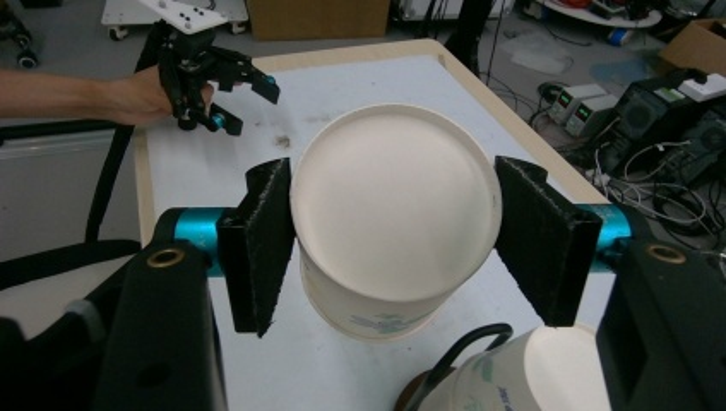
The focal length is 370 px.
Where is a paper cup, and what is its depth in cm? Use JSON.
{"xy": [396, 196], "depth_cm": 10.2}
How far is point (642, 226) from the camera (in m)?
0.08
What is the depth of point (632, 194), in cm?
147.9
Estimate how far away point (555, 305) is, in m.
0.08
